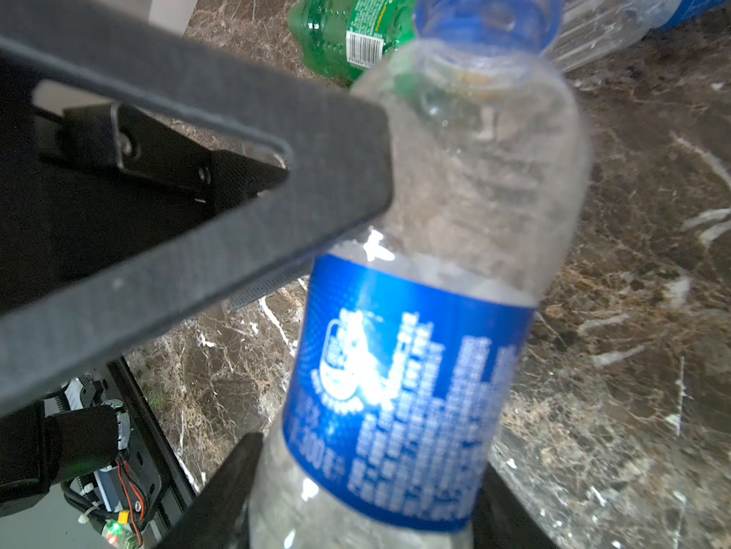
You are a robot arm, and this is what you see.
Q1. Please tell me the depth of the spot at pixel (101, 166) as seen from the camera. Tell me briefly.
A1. The spot at pixel (101, 166) has a depth from the camera of 8.4 centimetres.

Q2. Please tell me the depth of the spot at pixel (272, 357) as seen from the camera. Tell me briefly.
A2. The spot at pixel (272, 357) has a depth from the camera of 26.8 centimetres.

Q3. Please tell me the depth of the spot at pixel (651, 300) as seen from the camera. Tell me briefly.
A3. The spot at pixel (651, 300) has a depth from the camera of 16.2 centimetres.

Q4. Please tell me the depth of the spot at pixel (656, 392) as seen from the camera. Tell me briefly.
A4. The spot at pixel (656, 392) has a depth from the camera of 15.7 centimetres.

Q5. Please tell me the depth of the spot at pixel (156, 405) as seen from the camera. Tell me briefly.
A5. The spot at pixel (156, 405) has a depth from the camera of 33.4 centimetres.

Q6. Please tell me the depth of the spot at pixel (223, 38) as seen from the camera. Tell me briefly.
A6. The spot at pixel (223, 38) has a depth from the camera of 36.9 centimetres.

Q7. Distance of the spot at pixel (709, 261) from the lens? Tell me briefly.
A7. Relative to the camera, the spot at pixel (709, 261) sits at a depth of 15.4 centimetres.

